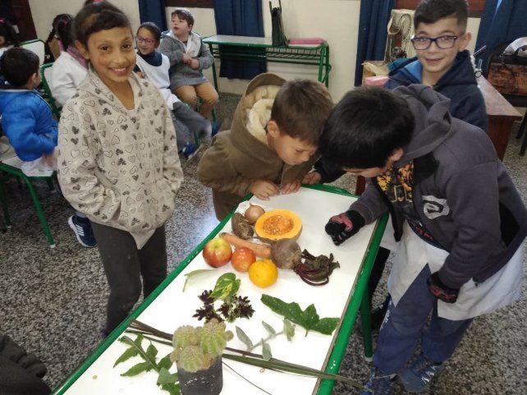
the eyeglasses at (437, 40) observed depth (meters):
1.68
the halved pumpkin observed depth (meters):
1.54
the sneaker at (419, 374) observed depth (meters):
1.77
